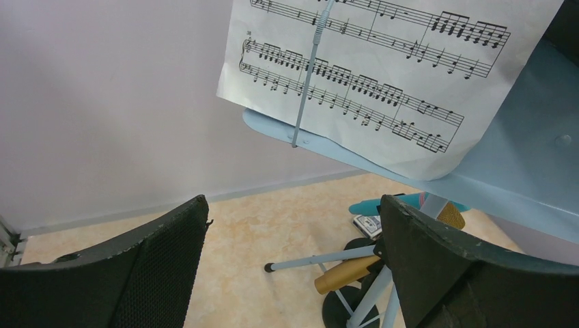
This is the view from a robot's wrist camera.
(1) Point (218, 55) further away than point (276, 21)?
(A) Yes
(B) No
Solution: A
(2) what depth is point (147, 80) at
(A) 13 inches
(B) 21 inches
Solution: B
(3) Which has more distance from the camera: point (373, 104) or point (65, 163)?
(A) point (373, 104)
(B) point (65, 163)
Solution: B
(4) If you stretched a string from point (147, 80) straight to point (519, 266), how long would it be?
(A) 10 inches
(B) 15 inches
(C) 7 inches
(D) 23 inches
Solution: D
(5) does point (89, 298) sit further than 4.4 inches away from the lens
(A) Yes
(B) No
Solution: B
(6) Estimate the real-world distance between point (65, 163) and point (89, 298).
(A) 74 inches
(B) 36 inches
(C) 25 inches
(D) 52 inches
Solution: C
